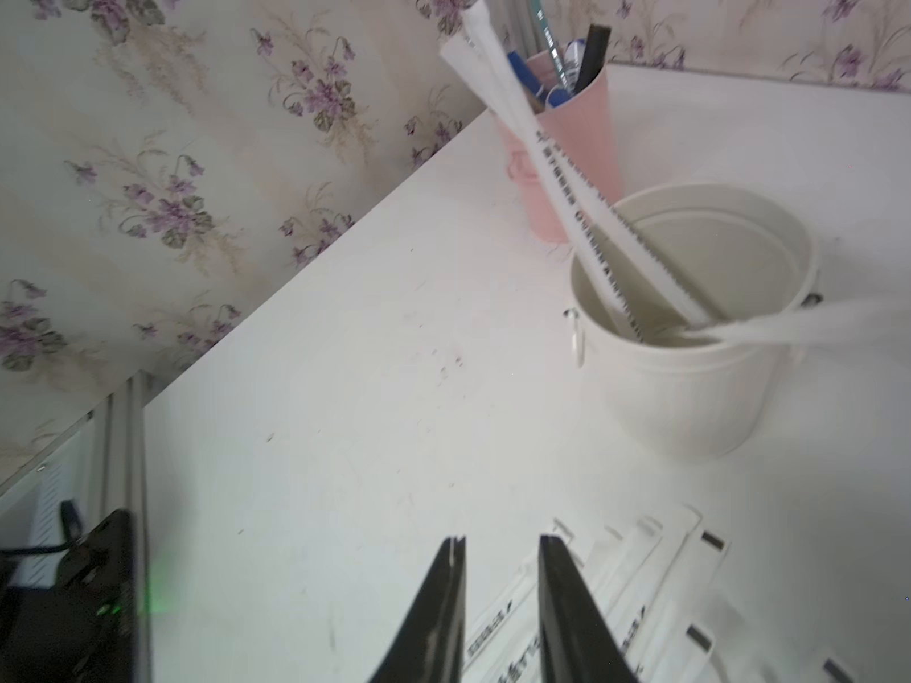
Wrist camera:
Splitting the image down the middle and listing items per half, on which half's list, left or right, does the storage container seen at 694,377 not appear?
left
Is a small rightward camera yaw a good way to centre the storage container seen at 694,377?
yes
